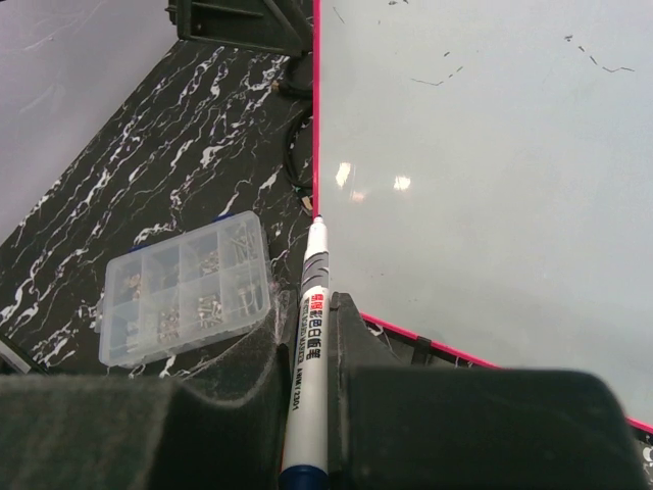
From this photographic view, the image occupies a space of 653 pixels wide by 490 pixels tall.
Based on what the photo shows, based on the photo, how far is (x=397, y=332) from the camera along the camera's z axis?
41.3cm

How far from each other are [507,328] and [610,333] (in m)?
0.07

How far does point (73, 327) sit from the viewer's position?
0.58 metres

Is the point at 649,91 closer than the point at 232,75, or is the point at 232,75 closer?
the point at 649,91

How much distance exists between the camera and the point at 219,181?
62.2cm

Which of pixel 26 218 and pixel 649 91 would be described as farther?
pixel 26 218

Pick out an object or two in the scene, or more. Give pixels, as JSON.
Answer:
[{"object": "white marker", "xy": [312, 328]}]

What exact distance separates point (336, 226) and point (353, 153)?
0.07 metres

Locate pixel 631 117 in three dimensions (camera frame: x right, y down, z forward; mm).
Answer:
(177, -74, 250)

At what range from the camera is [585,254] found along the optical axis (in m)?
0.30

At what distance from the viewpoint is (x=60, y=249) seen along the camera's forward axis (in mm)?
658

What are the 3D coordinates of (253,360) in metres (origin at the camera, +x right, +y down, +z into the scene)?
(-0.014, 0.022, 0.086)

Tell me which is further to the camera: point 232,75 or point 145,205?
point 232,75

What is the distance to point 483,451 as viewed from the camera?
3.0 centimetres

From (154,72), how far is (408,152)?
0.65m

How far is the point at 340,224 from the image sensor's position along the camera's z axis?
1.328ft

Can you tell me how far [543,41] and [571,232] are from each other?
4.94 inches

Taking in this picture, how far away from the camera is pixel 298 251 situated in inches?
20.67
